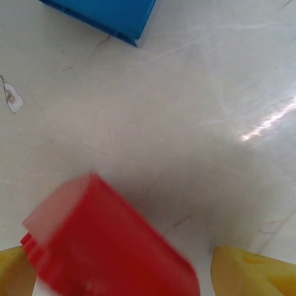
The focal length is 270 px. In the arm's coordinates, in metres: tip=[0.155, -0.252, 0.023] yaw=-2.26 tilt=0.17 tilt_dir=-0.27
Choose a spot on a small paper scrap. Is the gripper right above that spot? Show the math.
Small paper scrap: at (11, 98)
Going straight down, the gripper lands at: (123, 261)
Gap right in the image ≈ -0.036 m
Gap up in the image ≈ 0.055 m
Image right, in the arm's axes = (cos(yaw), sin(yaw)) = (cos(-2.26), sin(-2.26)) = (-0.636, -0.772)
Image up, in the arm's axes = (-sin(yaw), cos(yaw)) = (0.772, -0.636)
Move = gap right × image right + gap up × image up = -0.036 × (-0.636, -0.772) + 0.055 × (0.772, -0.636) = (0.065, -0.007) m
Goal = tip + move = (0.155, -0.252) + (0.065, -0.007) = (0.220, -0.259) m
Distance to move = √(0.065² + (-0.007)²) = 0.065 m
Lined up (within 0.02 m)? 0.065 ≥ 0.02, so no
